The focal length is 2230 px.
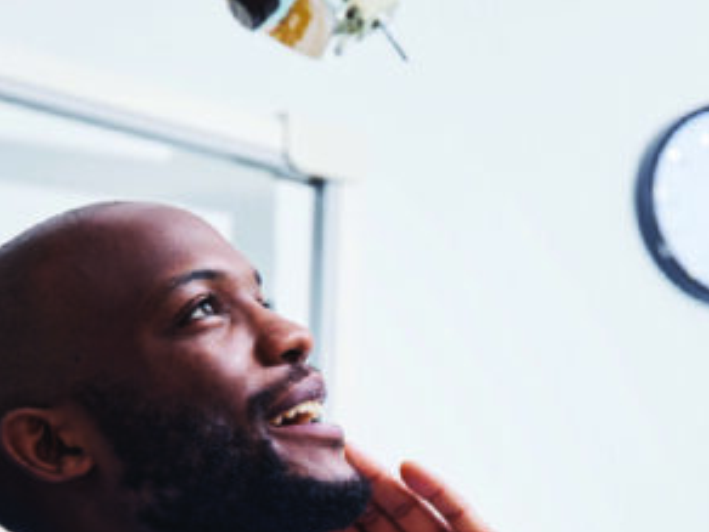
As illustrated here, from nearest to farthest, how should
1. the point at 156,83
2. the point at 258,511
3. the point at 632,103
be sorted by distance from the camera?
the point at 258,511, the point at 156,83, the point at 632,103

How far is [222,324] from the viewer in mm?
1441

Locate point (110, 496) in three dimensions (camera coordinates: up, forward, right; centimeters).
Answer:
(-14, 141, -15)

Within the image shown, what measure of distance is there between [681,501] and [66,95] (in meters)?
1.08

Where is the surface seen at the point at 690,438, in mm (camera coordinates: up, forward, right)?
(-247, 3176, 482)

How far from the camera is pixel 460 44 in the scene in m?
3.17

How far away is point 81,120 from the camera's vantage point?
270 cm

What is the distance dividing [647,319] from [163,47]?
795 mm

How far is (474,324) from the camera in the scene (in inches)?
121

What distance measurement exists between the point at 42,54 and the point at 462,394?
2.56ft

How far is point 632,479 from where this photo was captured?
3.12 m

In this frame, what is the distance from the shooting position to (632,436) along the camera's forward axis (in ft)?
10.3

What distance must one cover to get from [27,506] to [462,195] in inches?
68.9

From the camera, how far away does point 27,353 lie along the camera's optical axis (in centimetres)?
142

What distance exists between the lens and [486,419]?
3053mm

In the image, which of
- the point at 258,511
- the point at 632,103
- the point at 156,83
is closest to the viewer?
the point at 258,511

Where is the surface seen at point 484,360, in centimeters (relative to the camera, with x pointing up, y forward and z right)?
(-13, 308, 18)

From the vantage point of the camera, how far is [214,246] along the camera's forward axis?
148 centimetres

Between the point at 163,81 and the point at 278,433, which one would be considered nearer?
the point at 278,433

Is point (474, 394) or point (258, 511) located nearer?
point (258, 511)

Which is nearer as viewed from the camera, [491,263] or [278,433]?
[278,433]

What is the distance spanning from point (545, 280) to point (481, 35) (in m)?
0.36

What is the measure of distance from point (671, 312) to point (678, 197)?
169 millimetres
